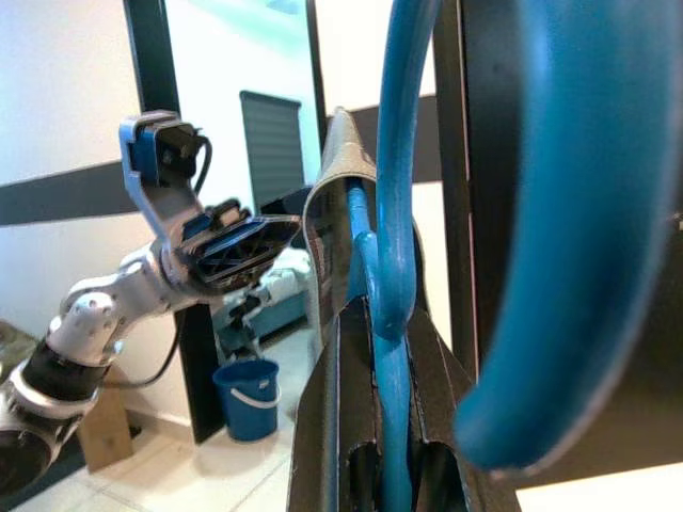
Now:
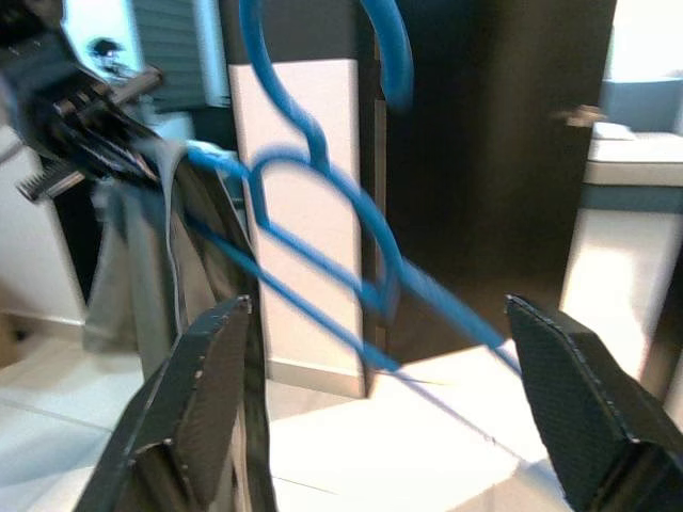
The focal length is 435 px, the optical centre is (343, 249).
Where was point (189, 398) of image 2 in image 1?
on the gripper
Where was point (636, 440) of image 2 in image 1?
on the gripper
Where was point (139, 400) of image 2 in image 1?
on the gripper
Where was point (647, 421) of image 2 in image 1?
on the gripper
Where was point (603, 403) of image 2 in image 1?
on the gripper
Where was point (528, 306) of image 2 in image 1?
on the gripper
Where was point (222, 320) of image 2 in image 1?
on the gripper
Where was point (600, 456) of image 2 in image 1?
on the gripper
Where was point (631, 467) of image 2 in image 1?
on the gripper
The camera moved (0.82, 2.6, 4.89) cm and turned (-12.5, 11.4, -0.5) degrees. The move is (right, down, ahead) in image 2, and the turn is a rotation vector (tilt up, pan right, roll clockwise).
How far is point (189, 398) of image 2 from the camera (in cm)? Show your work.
Same point in image 1: it moves with the camera, so can't triangulate
Depth by eye ≈ 7.1 cm
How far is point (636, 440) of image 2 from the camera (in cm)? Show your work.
Same point in image 1: it moves with the camera, so can't triangulate
Depth by eye ≈ 6.4 cm
